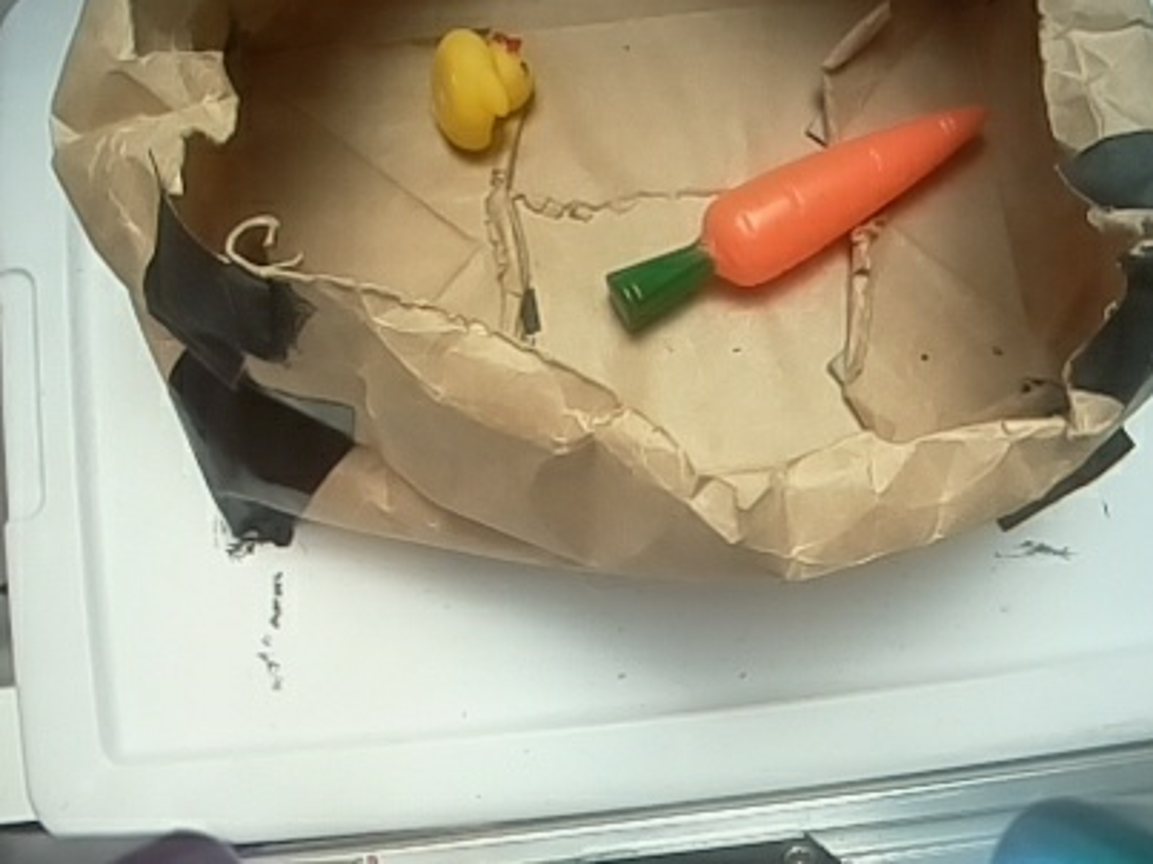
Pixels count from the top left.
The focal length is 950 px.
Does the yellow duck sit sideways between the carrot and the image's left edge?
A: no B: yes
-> B
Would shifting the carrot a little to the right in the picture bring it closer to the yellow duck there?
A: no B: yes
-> A
